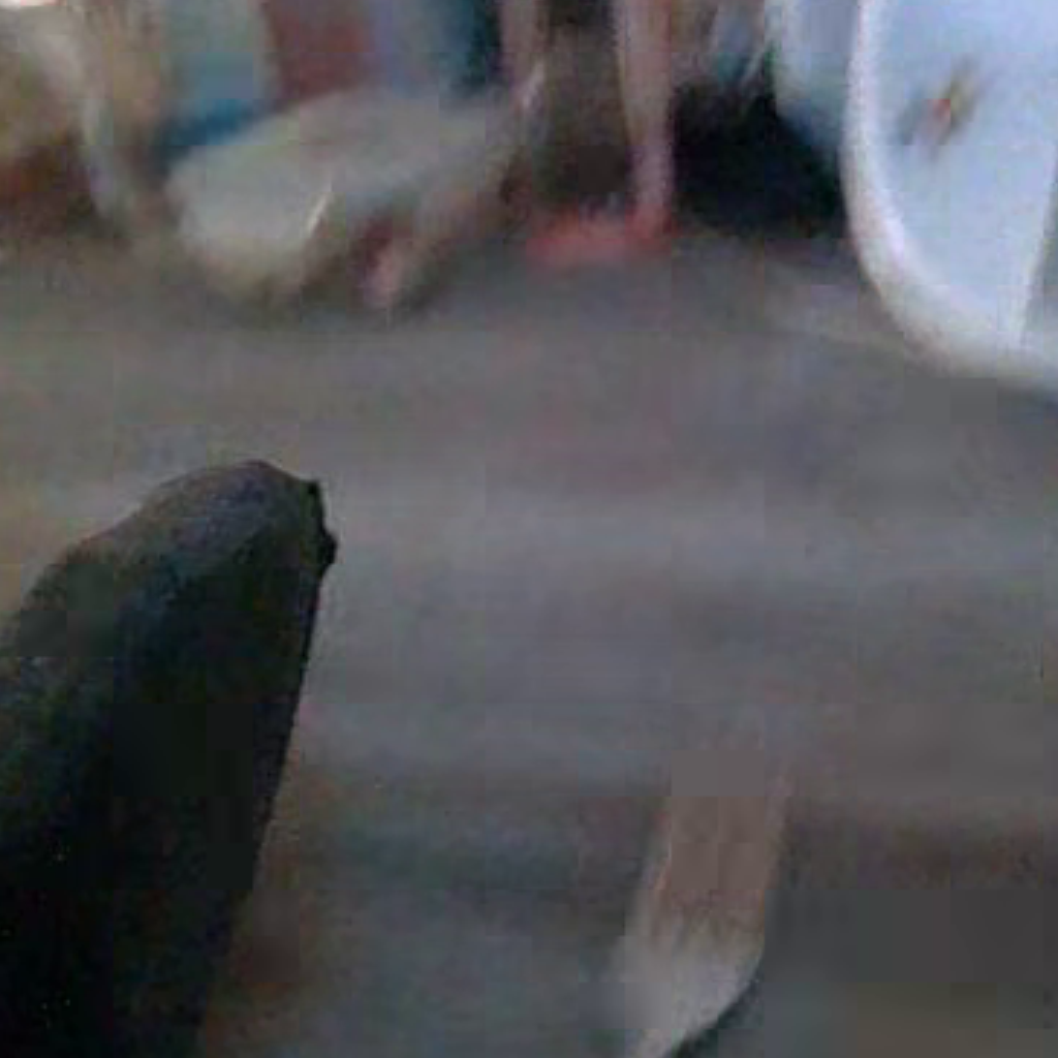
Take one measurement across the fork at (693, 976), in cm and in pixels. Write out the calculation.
Physical size ≈ 2.4 cm
Opposite edges: (614, 962), (748, 986)
Size in the image = √((748 − 614)² + (986 − 962)²) = 136 px
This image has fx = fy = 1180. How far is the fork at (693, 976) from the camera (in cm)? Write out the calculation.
Distance from the camera = focal length × physical size ÷ size in the image = 1180 × 2.4 ÷ 136 = 20.8 cm
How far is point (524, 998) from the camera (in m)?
0.203
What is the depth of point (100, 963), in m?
0.064
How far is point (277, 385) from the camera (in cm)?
42.9
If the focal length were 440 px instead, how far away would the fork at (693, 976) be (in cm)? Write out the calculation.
Distance from the camera = focal length × physical size ÷ size in the image = 440 × 2.4 ÷ 136 = 7.8 cm
